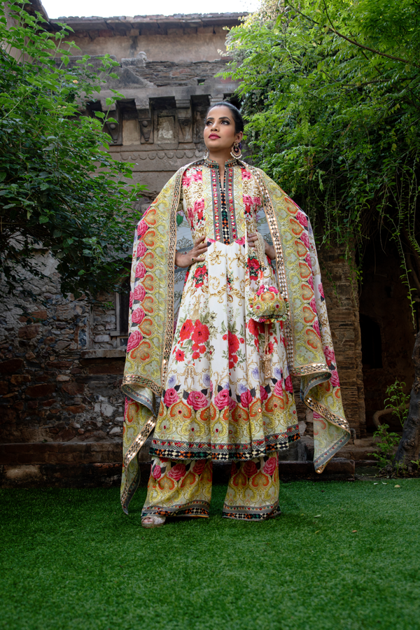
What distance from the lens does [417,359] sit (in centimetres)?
373

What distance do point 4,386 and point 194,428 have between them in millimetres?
5451

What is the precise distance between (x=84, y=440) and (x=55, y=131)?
4.41m

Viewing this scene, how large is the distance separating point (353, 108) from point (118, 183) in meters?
2.26

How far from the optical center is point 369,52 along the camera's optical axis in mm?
3314

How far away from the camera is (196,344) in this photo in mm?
2129

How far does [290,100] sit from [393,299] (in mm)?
6009

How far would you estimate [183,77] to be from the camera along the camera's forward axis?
716cm

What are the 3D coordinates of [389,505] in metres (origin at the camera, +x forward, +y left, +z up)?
(2.36, -0.95, -1.00)

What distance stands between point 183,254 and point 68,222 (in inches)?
59.3

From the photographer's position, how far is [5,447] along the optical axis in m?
4.59

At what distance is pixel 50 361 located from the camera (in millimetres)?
6660

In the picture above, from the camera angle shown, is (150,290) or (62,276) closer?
(150,290)

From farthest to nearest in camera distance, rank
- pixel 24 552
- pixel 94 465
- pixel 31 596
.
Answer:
pixel 94 465 → pixel 24 552 → pixel 31 596

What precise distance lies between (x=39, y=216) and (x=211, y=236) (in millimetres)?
1770

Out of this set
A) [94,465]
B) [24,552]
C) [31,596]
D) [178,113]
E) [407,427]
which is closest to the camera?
[31,596]

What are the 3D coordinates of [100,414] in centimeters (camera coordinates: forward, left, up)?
(653, 160, -146)

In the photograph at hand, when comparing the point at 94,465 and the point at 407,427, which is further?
the point at 407,427

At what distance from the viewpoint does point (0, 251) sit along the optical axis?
408 cm

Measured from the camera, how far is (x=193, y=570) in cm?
142

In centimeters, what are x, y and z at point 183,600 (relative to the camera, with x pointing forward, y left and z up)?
(122, 7, -78)

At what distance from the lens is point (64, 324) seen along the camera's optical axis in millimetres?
6770
